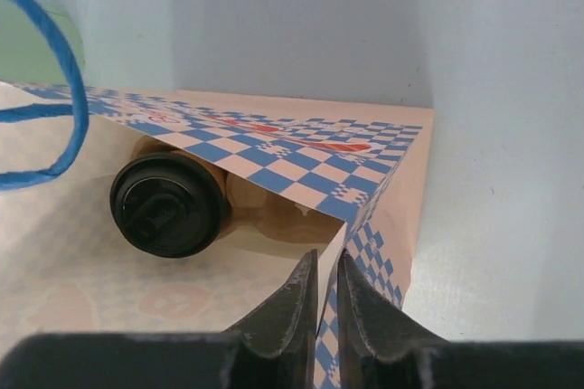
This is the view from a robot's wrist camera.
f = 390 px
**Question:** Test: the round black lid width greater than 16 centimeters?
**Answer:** No.

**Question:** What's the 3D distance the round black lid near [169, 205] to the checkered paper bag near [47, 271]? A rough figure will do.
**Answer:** 11 centimeters.

